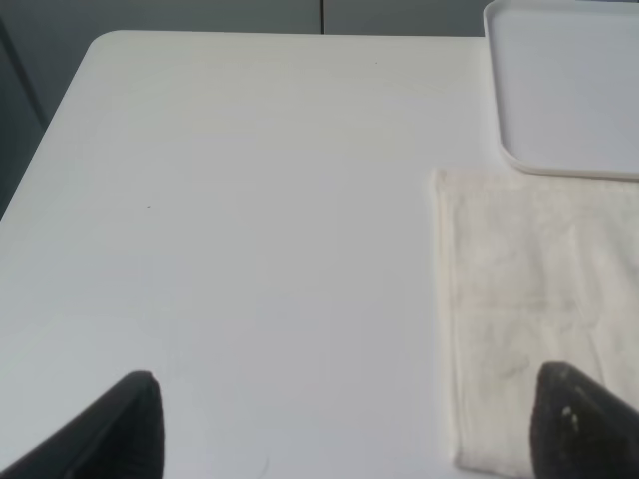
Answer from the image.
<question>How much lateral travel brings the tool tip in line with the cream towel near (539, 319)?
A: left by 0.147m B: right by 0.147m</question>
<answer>B: right by 0.147m</answer>
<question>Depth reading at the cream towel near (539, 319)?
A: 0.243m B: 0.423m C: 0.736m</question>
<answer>B: 0.423m</answer>
